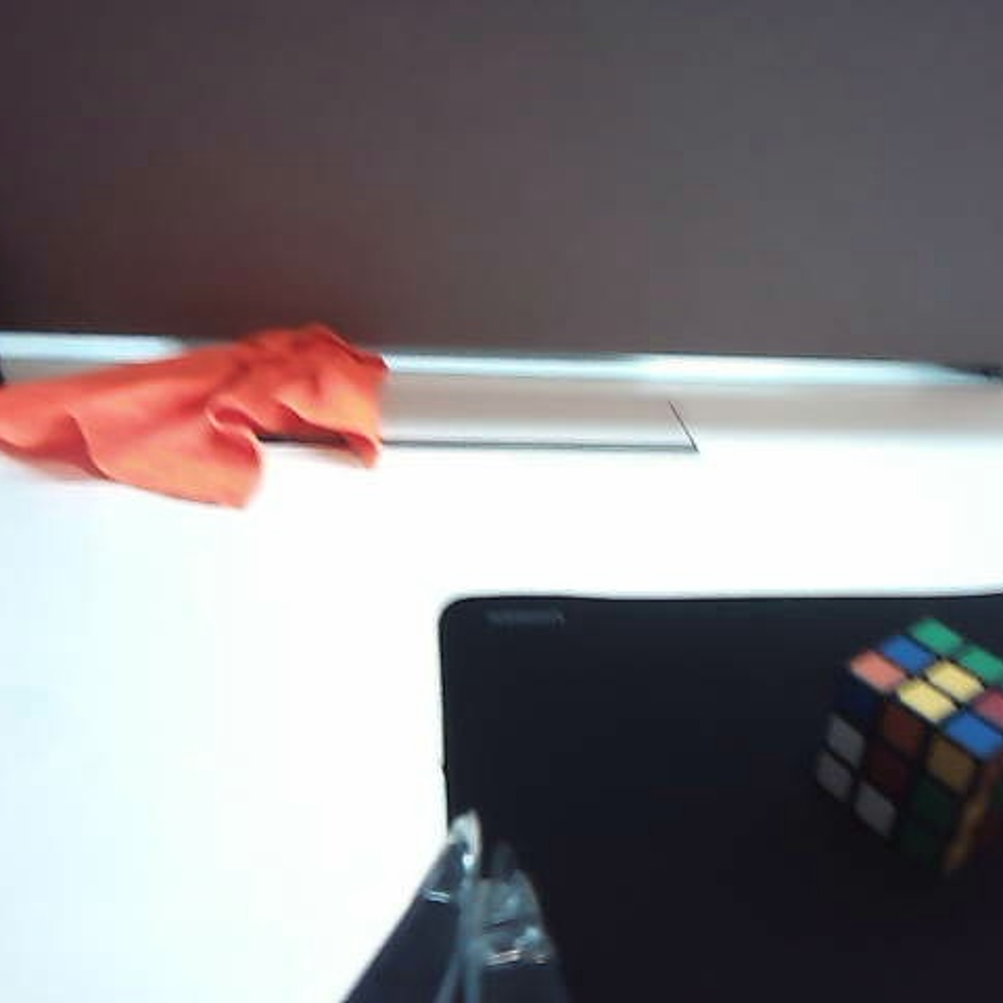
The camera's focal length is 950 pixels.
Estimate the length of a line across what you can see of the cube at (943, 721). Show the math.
Actual size ≈ 8.0 cm
Edge pixels: (877, 834), (986, 650)
Size in the image = √((986 − 877)² + (834 − 650)²) = 214 px
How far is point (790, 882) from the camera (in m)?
0.329
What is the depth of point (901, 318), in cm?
75.5
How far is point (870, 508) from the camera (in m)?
0.589
